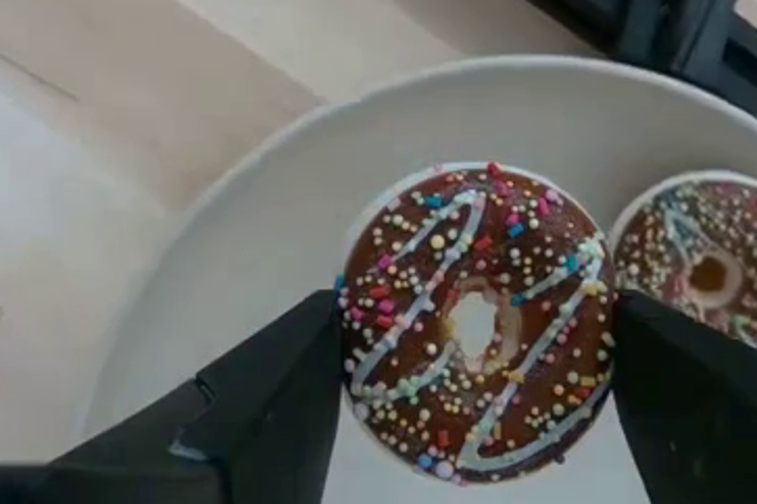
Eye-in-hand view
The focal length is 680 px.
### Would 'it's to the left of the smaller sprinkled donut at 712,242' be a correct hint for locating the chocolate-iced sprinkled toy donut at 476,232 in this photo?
yes

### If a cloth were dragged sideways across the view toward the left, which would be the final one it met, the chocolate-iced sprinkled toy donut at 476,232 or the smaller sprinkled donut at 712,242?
the chocolate-iced sprinkled toy donut

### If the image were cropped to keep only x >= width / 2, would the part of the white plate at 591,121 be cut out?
no

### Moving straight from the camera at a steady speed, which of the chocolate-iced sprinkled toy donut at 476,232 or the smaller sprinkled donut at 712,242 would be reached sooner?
the chocolate-iced sprinkled toy donut

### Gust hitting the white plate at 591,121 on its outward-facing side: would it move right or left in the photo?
left

